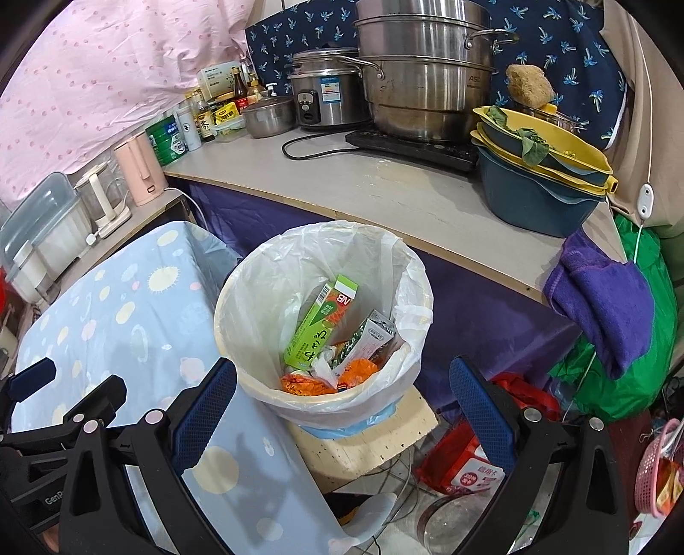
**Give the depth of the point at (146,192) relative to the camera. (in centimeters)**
67.0 centimeters.

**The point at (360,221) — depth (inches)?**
14.2 inches.

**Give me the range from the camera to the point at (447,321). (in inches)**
20.5 inches.

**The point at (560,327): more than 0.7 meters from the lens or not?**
No.

